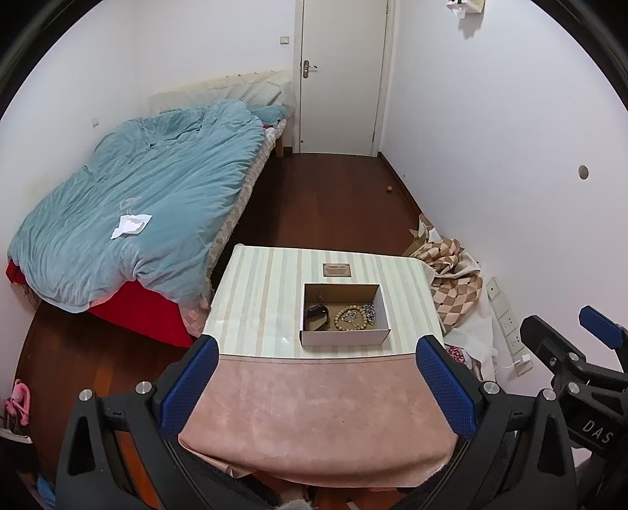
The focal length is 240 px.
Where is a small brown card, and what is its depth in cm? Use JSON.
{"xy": [336, 270], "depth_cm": 65.7}
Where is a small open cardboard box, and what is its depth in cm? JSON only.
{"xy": [345, 336], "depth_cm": 46.5}
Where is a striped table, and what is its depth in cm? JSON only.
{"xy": [254, 298], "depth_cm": 57.9}
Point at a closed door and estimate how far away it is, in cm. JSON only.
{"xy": [341, 75], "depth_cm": 177.7}
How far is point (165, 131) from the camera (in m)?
1.431
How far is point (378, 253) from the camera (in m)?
1.382
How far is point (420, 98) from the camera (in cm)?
132.6
